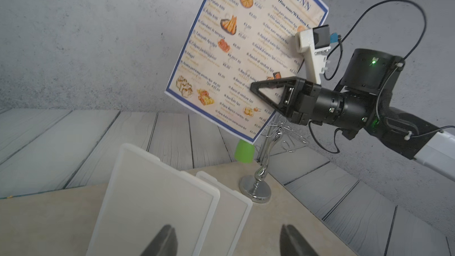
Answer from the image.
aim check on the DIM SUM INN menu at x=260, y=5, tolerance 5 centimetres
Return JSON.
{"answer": false}

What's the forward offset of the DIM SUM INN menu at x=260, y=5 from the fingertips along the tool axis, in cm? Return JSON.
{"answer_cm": 28.4}

